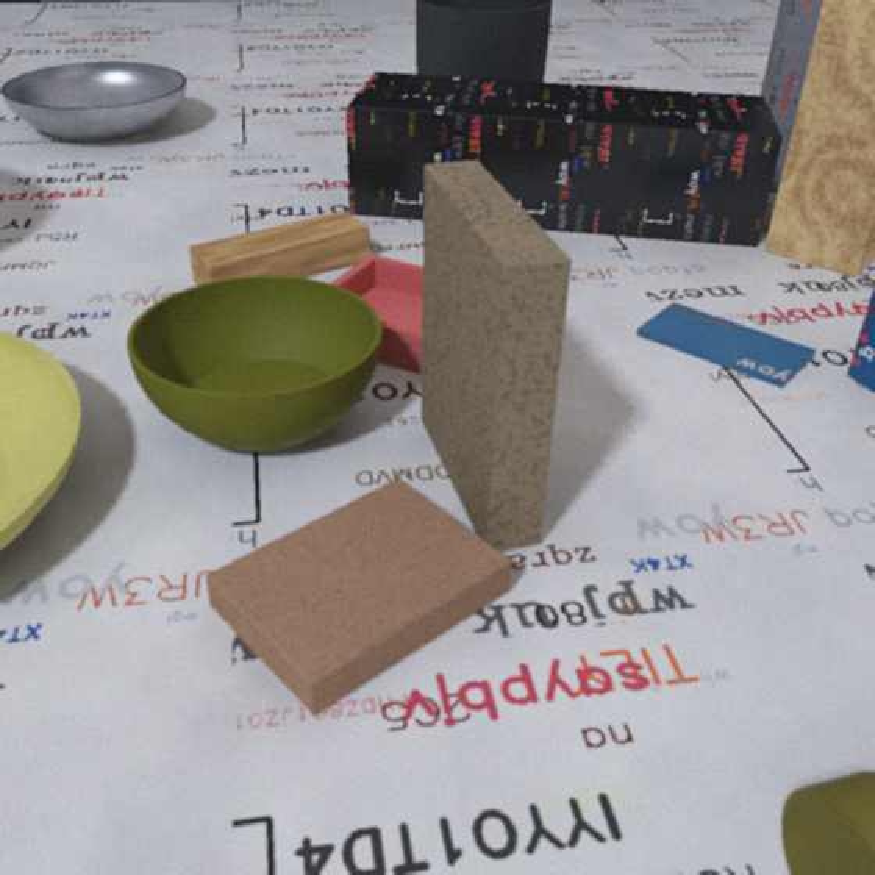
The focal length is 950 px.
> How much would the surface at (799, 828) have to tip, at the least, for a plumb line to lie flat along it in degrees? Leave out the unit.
0
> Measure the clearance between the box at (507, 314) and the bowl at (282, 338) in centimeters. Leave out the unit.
1.4
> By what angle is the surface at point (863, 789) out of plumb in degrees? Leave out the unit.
63
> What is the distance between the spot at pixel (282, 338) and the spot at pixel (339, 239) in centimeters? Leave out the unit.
8.9
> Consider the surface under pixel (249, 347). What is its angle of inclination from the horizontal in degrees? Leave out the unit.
50
